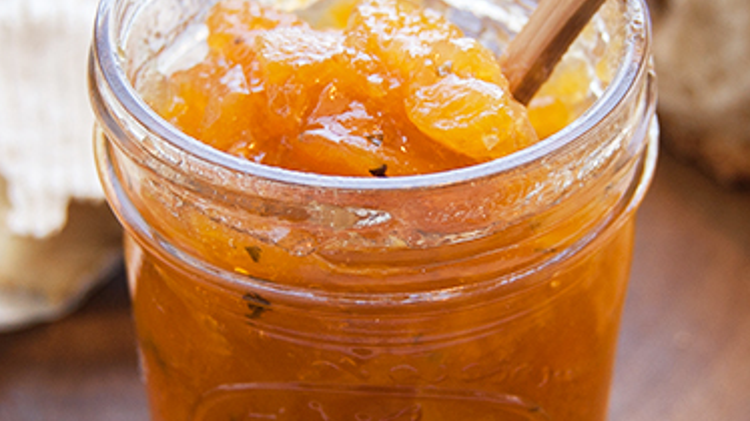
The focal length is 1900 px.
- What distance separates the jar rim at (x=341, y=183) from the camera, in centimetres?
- The z-distance from the camera to the jar rim at (x=341, y=183) is 21.5 centimetres.
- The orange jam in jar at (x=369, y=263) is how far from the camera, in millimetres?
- Measured from the camera, the orange jam in jar at (x=369, y=263) is 223 millimetres away.
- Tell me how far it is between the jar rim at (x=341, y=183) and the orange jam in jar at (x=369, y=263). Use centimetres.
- The 3D distance between the jar rim at (x=341, y=183) and the orange jam in jar at (x=369, y=263) comes to 1.3 centimetres.
